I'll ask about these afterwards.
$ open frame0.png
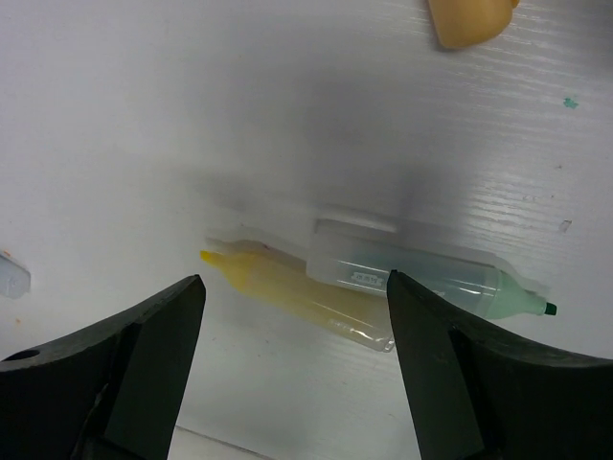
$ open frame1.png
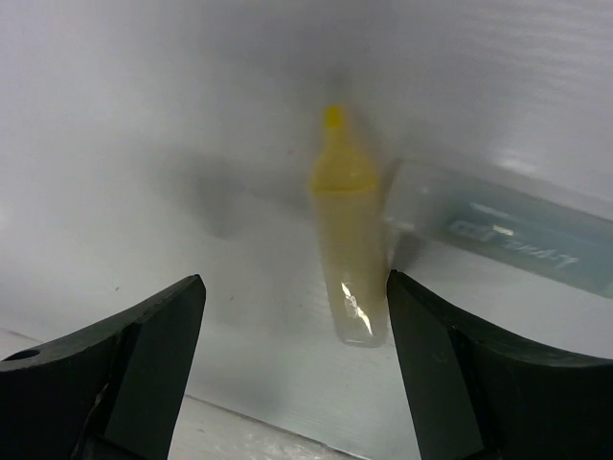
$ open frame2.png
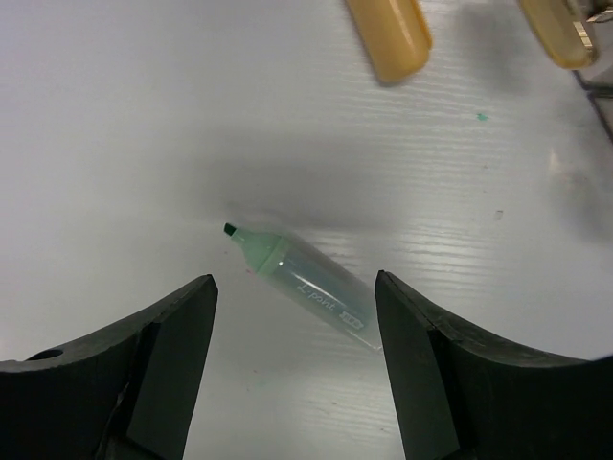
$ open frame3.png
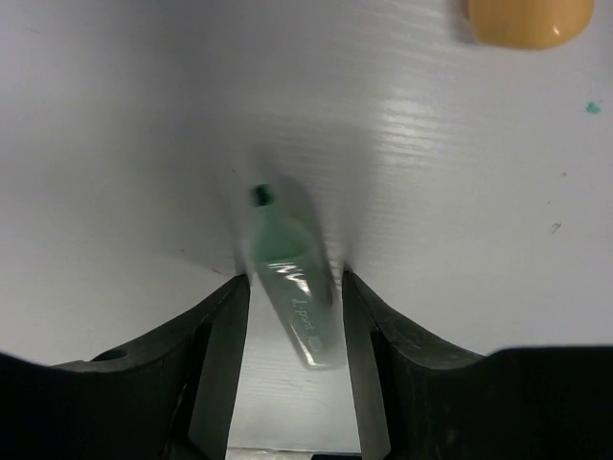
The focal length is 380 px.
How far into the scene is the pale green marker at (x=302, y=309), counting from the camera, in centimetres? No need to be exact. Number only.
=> 14
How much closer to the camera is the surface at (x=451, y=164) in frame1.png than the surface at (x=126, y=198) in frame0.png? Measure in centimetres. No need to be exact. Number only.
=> 7
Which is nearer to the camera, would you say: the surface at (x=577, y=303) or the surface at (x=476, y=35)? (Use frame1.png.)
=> surface at (x=476, y=35)
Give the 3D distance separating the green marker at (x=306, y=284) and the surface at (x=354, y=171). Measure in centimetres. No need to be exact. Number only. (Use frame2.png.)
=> 6
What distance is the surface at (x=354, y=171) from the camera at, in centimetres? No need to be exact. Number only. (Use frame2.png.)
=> 17
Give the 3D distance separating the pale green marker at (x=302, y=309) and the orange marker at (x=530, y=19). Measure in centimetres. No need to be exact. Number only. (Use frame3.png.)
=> 11
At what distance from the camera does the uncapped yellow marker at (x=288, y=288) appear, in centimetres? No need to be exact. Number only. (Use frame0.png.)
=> 18
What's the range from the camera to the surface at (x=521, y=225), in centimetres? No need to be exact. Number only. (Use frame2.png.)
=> 17
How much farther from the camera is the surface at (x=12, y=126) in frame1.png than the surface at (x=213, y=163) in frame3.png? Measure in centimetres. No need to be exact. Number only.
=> 5
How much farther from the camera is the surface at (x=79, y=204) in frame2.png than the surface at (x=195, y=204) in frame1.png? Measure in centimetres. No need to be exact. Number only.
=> 3
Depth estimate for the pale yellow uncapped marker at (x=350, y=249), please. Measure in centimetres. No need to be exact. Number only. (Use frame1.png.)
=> 14
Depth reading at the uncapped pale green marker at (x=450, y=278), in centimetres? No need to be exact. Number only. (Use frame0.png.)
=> 15
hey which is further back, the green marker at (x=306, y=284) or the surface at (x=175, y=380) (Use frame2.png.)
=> green marker at (x=306, y=284)
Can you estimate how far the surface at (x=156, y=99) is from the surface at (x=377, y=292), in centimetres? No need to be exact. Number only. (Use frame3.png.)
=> 11
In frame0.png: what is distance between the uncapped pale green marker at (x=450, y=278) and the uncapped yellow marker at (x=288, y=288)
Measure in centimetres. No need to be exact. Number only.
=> 7
